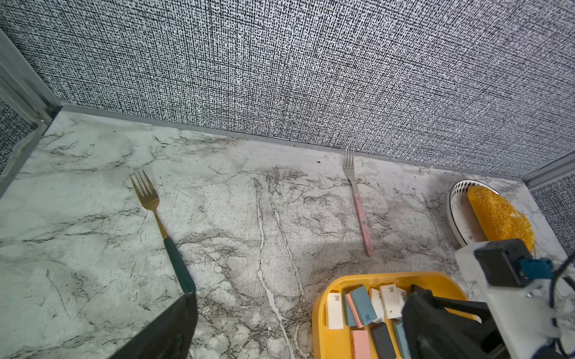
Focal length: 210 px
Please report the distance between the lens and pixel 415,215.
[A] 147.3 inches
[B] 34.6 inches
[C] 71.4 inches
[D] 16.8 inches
D
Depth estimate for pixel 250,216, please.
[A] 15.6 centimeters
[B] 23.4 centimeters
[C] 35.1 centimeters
C
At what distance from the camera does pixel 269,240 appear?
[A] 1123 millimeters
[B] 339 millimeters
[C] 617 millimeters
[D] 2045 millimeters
B
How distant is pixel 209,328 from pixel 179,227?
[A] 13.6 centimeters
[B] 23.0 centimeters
A
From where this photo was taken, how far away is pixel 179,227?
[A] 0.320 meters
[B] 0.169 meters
A
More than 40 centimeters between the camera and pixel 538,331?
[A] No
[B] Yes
A
